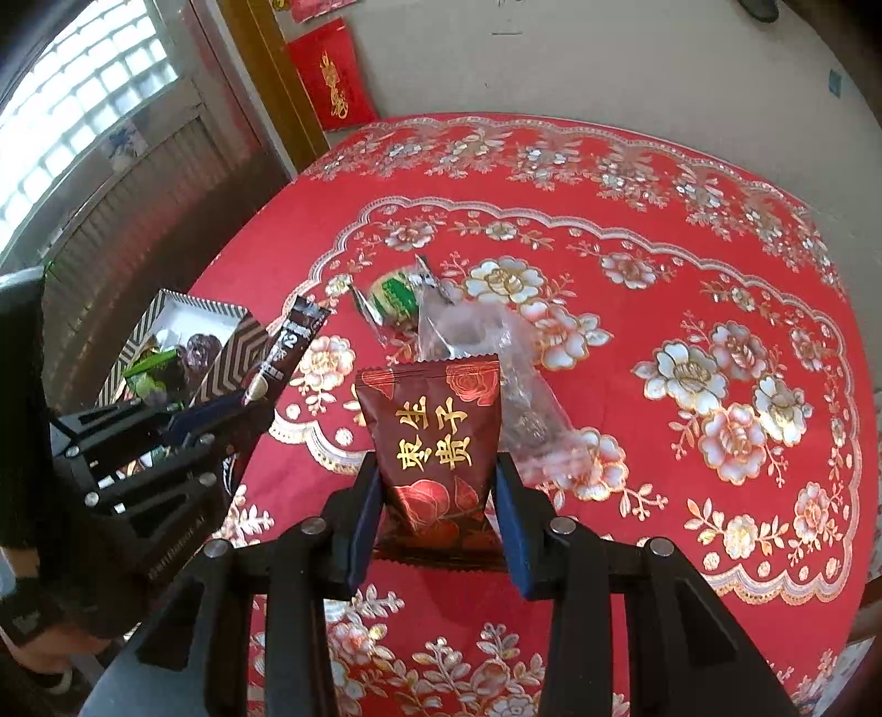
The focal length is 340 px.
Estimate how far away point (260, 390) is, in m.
0.162
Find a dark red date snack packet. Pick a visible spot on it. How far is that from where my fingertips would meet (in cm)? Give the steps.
Where the fingertips would meet: at (440, 465), depth: about 12.9 cm
Dark red date snack packet: at (433, 417), depth: about 11.4 cm
Forward = object depth - fingertip depth = 11.4 - 12.9 = -1.5 cm
Right of the fingertips: about -0.2 cm
Down from the fingertips: about -2.1 cm
Total distance = sqrt(forward^2 + right^2 + down^2) = sqrt((-1.5)^2 + (-0.2)^2 + (-2.1)^2) = 2.6 cm
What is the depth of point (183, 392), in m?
0.248
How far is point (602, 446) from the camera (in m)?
0.182
